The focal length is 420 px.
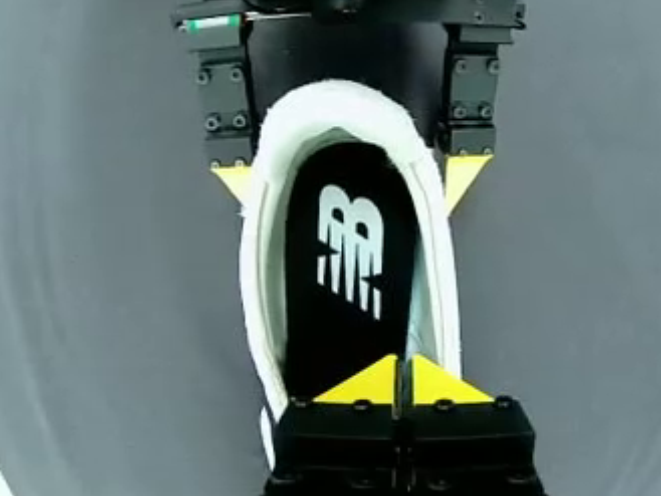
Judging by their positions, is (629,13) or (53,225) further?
(53,225)

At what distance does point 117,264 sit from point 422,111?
20.6 cm

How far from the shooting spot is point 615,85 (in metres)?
0.196

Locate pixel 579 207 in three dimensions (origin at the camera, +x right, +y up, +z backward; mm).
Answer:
(140, 21, -208)

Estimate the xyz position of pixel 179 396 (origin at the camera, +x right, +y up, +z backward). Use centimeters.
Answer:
(-10.0, -9.7, -25.1)

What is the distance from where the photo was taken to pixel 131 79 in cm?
23.1

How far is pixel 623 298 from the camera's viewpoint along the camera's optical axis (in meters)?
0.211

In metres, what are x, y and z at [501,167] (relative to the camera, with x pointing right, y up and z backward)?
(0.092, 0.043, -0.211)

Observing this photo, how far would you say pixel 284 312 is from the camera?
191 mm

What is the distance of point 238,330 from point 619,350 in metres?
0.234

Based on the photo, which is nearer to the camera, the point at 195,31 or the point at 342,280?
the point at 195,31

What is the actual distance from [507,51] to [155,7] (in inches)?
8.74

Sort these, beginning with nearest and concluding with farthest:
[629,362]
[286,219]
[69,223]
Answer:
[286,219] < [629,362] < [69,223]

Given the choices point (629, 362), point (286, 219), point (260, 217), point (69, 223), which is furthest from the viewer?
point (69, 223)

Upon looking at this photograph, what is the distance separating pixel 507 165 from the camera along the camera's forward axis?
21.1cm

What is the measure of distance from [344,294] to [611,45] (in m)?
0.217

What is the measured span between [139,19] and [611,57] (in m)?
0.302

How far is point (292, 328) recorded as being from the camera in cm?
19.7

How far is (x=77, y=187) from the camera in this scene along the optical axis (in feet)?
0.800

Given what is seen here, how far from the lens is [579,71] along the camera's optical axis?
0.198 meters

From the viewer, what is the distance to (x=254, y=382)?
0.242 m

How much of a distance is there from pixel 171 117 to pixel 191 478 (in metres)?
0.241

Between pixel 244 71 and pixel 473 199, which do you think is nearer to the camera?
pixel 244 71
